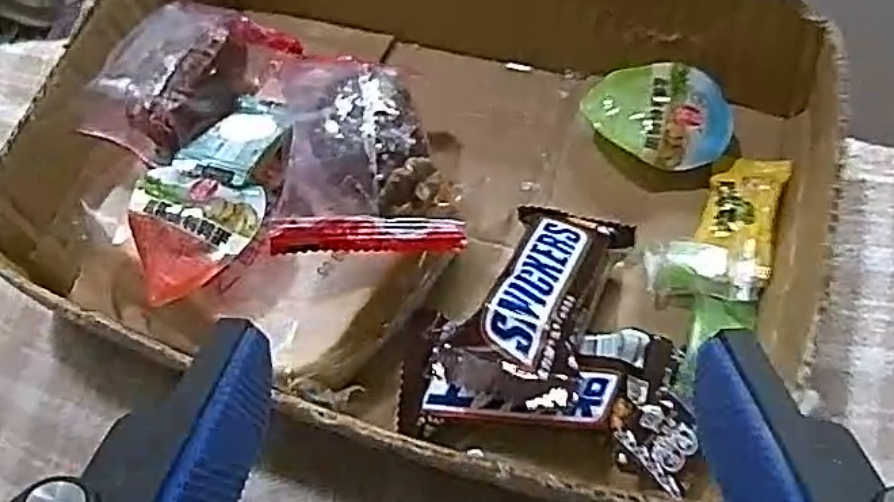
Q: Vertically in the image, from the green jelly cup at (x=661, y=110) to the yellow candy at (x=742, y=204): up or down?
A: Down.
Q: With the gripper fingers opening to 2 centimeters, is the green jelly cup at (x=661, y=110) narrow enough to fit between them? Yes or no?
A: No.
